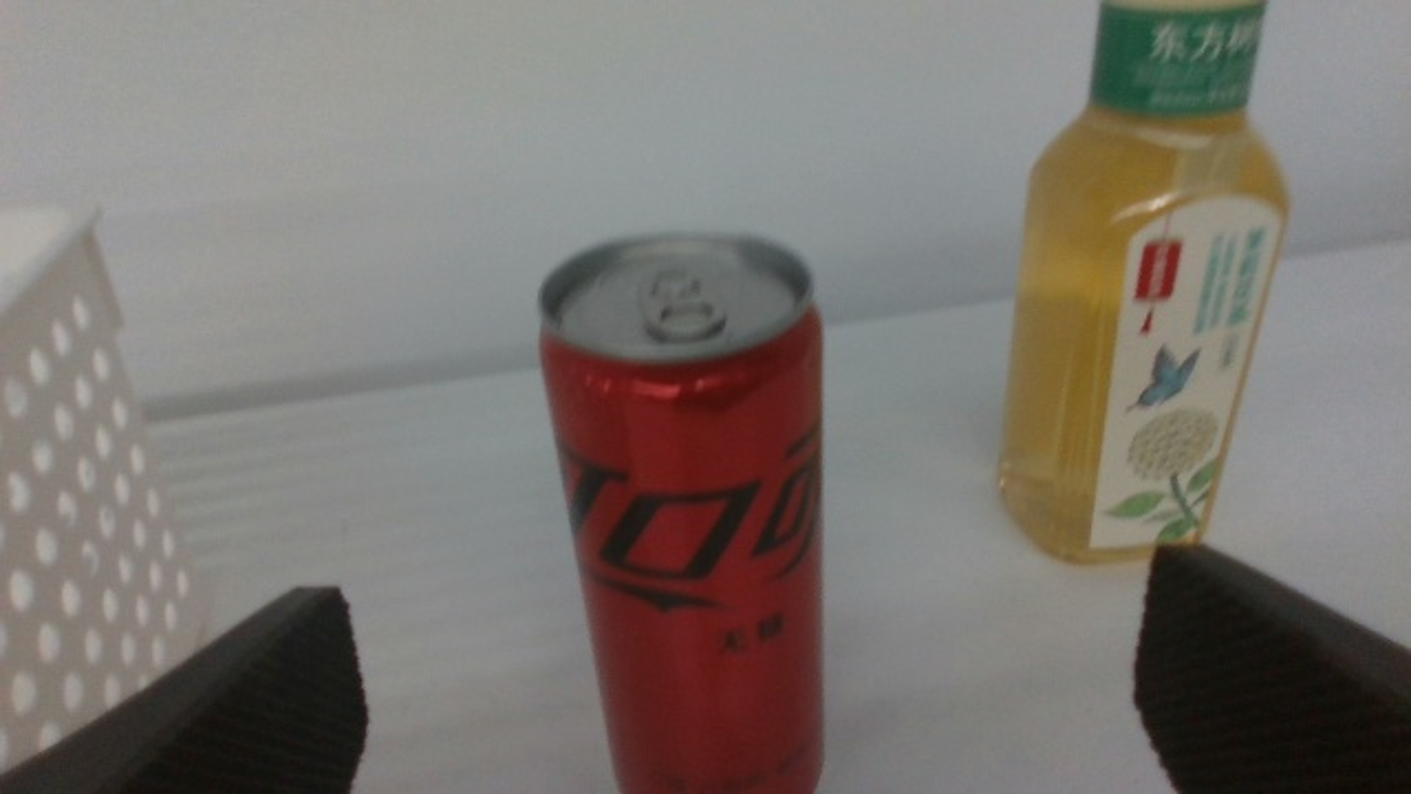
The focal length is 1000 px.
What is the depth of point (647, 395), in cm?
17.8
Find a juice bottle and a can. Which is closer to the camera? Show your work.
Juice bottle: pixel (1147, 287), depth ~ 27.5 cm
Can: pixel (688, 550), depth ~ 19.6 cm
Comparison: 19.6 < 27.5
Closer to the camera: can
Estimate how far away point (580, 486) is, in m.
0.198
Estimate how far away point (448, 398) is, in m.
0.459
